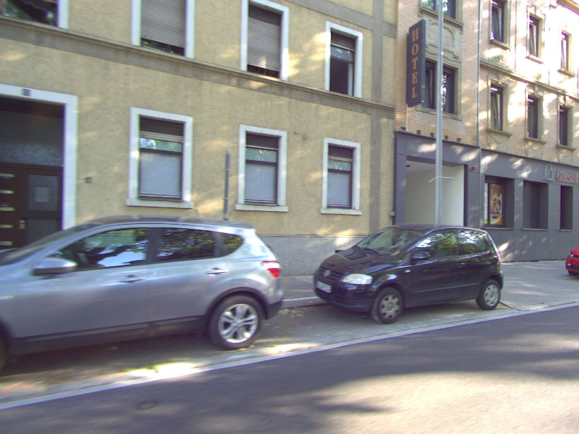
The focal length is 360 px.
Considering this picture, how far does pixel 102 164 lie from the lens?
8044 mm

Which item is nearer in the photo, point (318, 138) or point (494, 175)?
point (318, 138)

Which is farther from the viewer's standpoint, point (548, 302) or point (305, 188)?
point (305, 188)

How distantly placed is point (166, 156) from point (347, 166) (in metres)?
5.24

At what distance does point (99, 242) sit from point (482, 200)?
1424 centimetres

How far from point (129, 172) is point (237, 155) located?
8.27ft

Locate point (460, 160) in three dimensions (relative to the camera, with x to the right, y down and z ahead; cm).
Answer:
(624, -198, 1280)

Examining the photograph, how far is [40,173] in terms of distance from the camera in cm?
841

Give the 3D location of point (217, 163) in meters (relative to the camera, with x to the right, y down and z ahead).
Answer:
(-1.77, -1.28, 9.09)

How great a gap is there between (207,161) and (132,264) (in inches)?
204

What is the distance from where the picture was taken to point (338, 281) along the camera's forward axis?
224 inches

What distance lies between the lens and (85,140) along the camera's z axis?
7.90 meters

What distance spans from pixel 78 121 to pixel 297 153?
5129 mm

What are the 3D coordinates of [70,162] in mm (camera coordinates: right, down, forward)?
(-4523, -1089, 7809)

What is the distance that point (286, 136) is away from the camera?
32.6 feet

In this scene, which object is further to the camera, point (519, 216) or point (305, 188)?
point (519, 216)

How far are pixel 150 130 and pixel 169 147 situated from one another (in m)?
0.52

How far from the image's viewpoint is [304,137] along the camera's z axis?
10.3 meters

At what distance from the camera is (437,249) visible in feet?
22.1

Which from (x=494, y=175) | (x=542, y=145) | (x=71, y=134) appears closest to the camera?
(x=71, y=134)

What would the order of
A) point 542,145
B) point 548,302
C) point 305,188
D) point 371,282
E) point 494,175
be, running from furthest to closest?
point 542,145 > point 494,175 > point 305,188 > point 548,302 > point 371,282

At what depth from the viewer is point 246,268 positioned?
179 inches

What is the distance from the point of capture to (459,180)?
13.1m
